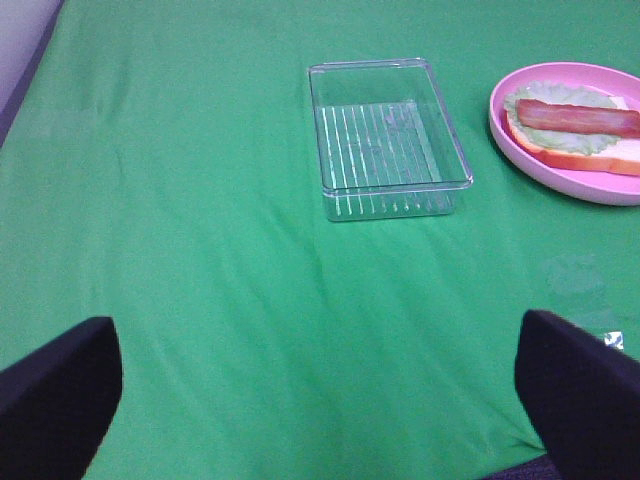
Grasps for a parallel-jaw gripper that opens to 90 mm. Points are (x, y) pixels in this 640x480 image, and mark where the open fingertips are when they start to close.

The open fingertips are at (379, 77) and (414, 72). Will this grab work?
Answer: No

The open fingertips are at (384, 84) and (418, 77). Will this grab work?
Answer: No

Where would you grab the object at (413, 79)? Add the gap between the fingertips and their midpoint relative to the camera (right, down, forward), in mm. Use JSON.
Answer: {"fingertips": [[419, 133], [454, 123]], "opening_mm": 43, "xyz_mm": [126, -95, 524]}

